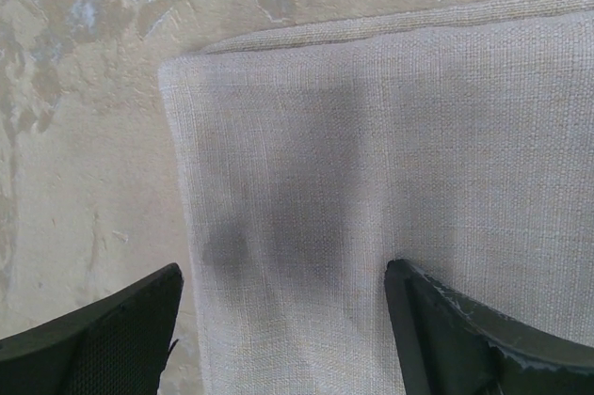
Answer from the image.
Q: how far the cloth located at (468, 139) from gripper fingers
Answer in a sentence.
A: Measured at the fingertips, my distance to the cloth is 7.6 centimeters.
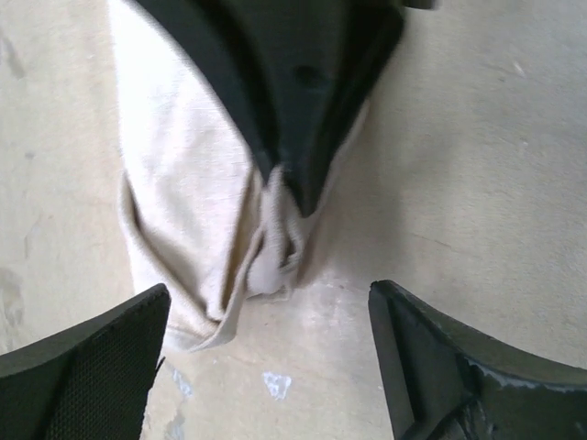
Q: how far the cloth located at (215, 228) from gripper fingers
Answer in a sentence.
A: Measured at the fingertips, my distance to the cloth is 6.2 centimeters.
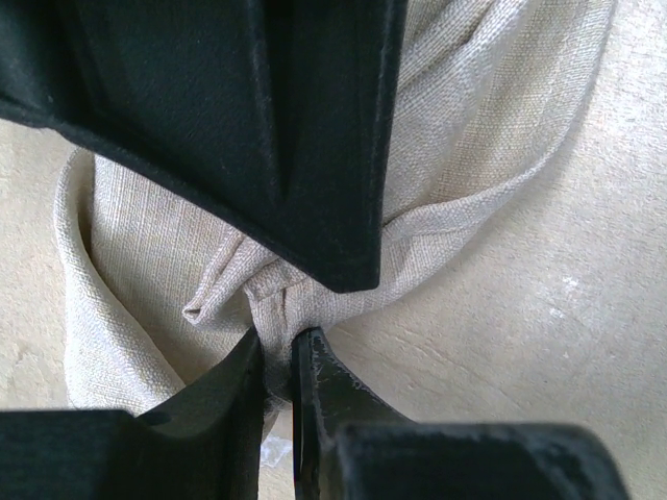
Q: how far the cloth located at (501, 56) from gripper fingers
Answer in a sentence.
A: Measured at the fingertips, my distance to the cloth is 10.4 centimeters.
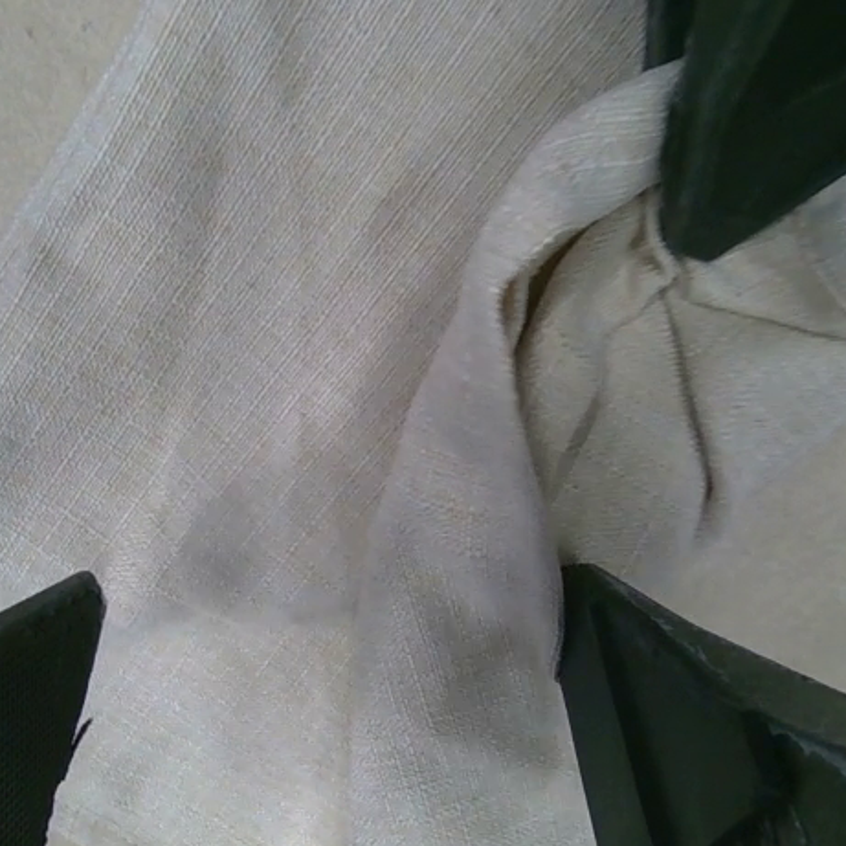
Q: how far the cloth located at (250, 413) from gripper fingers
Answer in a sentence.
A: Measured at the fingertips, my distance to the cloth located at (250, 413) is 4.5 centimeters.
